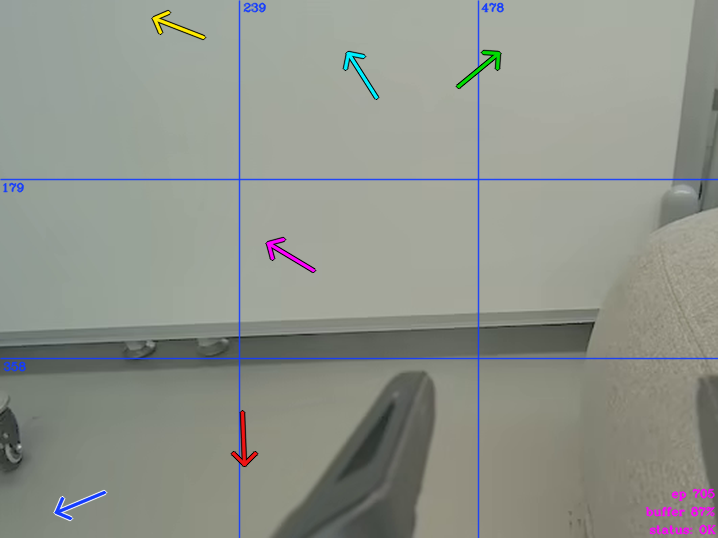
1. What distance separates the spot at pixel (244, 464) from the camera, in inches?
29.3
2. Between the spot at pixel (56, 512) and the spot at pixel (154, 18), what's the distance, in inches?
19.1
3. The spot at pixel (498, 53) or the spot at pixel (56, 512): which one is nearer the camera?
spot at pixel (498, 53)
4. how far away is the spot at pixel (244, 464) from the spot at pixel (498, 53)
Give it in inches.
19.4
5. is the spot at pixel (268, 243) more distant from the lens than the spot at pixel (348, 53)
yep
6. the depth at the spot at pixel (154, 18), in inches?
26.4
